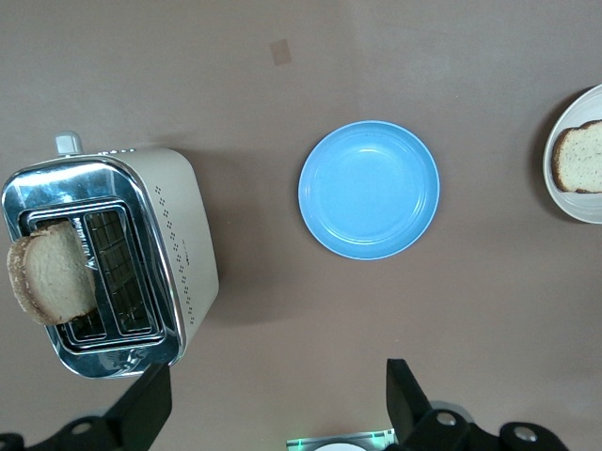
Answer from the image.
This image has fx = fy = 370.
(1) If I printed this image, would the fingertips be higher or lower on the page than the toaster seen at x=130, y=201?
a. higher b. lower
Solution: b
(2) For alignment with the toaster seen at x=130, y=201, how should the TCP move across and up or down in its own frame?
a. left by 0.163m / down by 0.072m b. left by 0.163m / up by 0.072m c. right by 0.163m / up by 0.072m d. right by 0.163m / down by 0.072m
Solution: b
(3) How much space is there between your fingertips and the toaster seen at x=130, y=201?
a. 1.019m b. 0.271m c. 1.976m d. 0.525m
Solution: b
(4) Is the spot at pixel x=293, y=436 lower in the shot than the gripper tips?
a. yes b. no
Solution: a
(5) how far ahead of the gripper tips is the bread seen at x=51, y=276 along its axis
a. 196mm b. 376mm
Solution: a
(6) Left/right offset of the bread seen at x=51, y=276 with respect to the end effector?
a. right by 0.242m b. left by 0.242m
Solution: b
